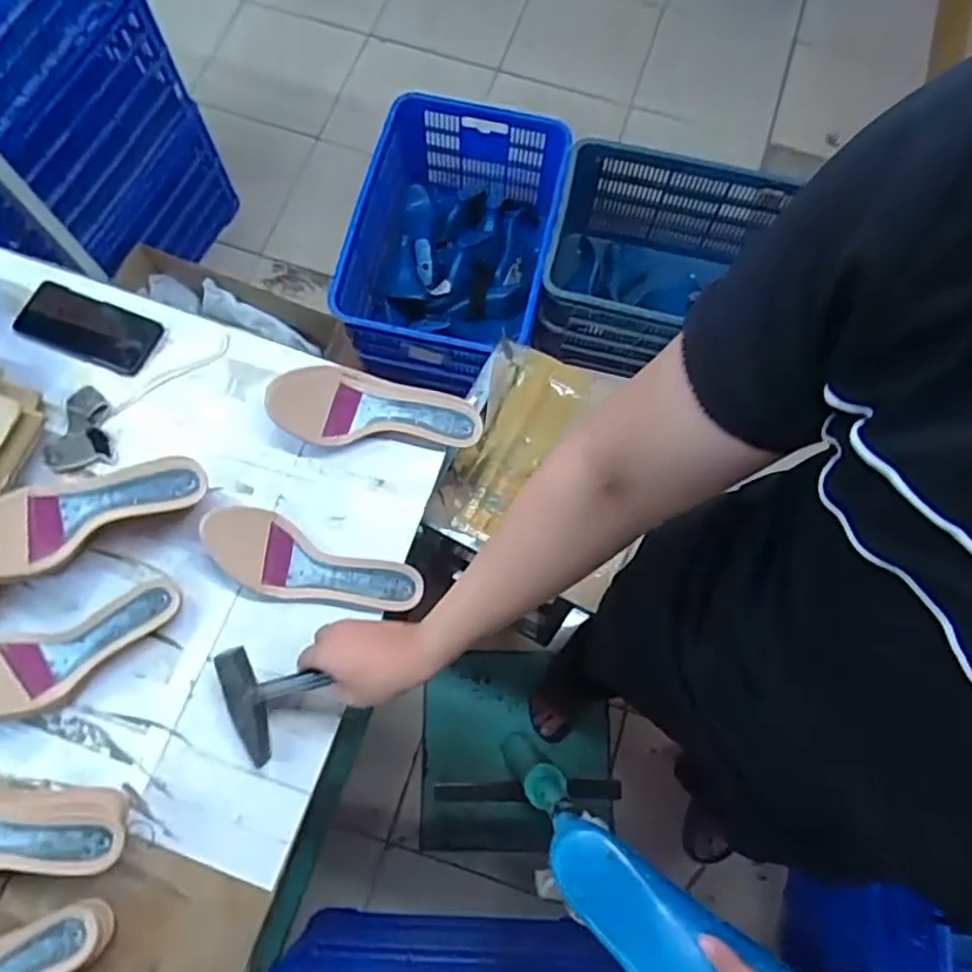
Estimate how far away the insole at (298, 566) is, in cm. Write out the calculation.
Opposite edges: (200, 520), (417, 605)
Actual span across the line of sight ≈ 25.3 cm
Span in pixels = √((417 − 200)² + (605 − 520)²) = 233 px
Focal length ≈ 670 px
Depth = focal length × actual span ÷ span in pixels = 670 × 25.3 ÷ 233 = 72.8 cm
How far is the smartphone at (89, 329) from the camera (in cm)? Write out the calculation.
Opposite edges: (25, 304), (152, 353)
Actual span across the line of sight ≈ 16.9 cm
Span in pixels = √((152 − 25)² + (353 − 304)²) = 136 px
Depth = focal length × actual span ÷ span in pixels = 670 × 16.9 ÷ 136 = 83.3 cm
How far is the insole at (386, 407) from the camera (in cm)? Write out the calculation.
Opposite edges: (265, 409), (478, 412)
Actual span across the line of sight ≈ 25.0 cm
Span in pixels = √((478 − 265)² + (412 − 409)²) = 213 px
Depth = focal length × actual span ÷ span in pixels = 670 × 25.0 ÷ 213 = 78.6 cm
